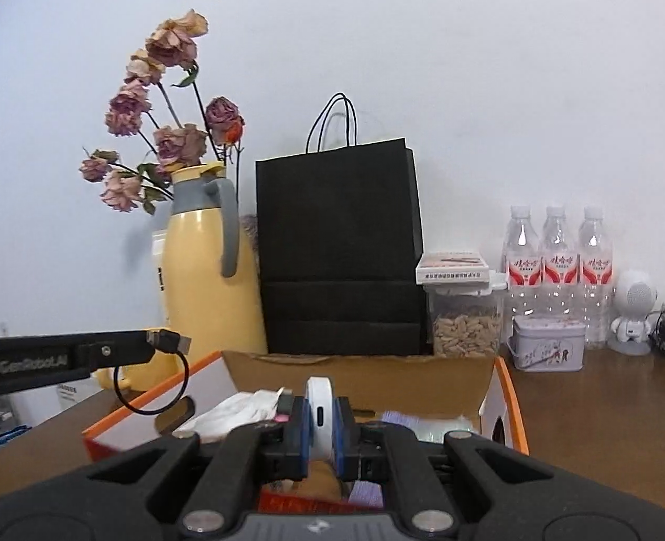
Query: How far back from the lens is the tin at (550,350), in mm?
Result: 467 millimetres
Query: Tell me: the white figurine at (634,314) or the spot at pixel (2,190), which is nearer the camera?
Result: The white figurine at (634,314)
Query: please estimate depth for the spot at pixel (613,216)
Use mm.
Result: 527 millimetres
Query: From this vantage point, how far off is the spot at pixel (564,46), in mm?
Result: 507 millimetres
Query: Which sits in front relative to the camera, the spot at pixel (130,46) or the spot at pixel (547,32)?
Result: The spot at pixel (547,32)
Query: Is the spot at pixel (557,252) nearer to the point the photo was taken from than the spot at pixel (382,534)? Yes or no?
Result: No
